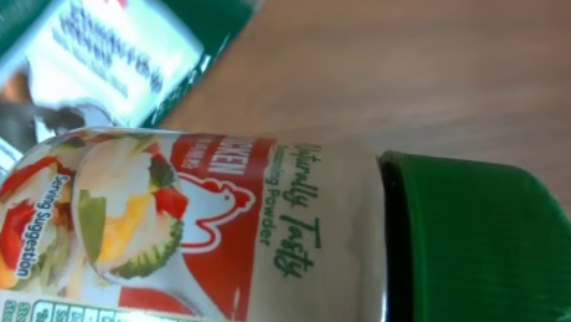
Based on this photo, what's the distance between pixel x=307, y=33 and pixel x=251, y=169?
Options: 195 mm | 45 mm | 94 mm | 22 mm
195 mm
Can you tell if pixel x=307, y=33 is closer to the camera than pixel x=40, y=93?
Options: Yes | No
No
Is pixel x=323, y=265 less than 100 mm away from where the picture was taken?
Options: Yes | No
Yes
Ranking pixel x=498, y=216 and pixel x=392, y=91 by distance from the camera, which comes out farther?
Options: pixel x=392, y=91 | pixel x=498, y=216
pixel x=392, y=91
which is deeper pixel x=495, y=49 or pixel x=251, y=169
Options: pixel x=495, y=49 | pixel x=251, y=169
pixel x=495, y=49
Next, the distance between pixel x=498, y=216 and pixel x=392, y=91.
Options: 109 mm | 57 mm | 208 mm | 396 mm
208 mm
